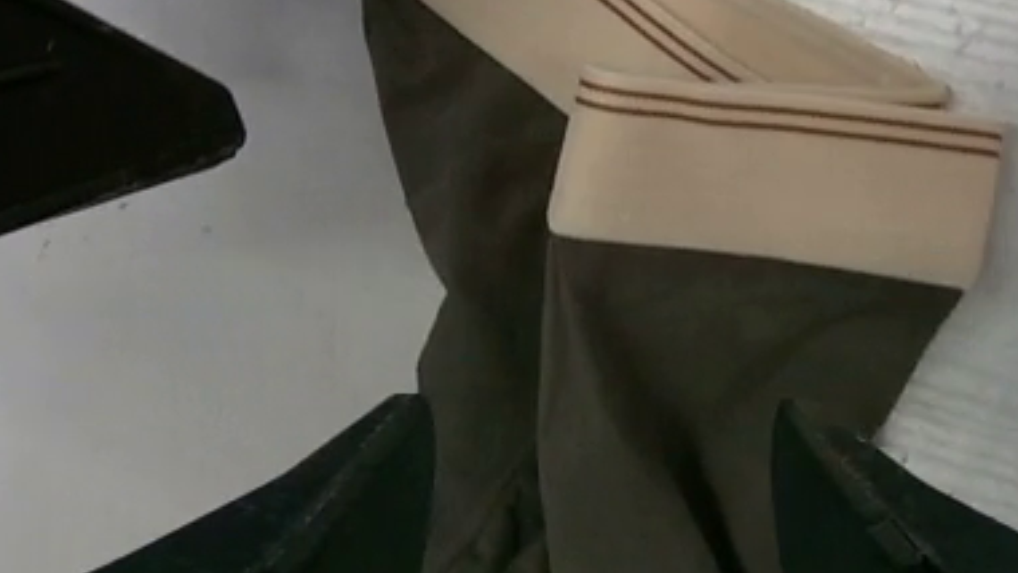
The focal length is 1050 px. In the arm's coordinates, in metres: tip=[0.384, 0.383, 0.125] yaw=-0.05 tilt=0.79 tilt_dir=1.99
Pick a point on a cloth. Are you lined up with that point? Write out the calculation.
Cloth: pixel (700, 210)
Going straight down, the gripper lands at: (755, 311)
Error right in the image ≈ -0.009 m
Error up in the image ≈ 0.023 m
Image right, in the arm's axes = (cos(yaw), sin(yaw)) = (cos(-0.05), sin(-0.05)) = (0.999, -0.050)
Image up, in the arm's axes = (-sin(yaw), cos(yaw)) = (0.050, 0.999)
Move = error right × image right + error up × image up = -0.009 × (0.999, -0.050) + 0.023 × (0.050, 0.999) = (-0.008, 0.023) m
New position = tip + move = (0.384, 0.383) + (-0.008, 0.023) = (0.376, 0.406) m
Distance to move = √((-0.008)² + 0.023²) = 0.024 m
Lined up (within 0.02 m)? 0.024 ≥ 0.02, so no
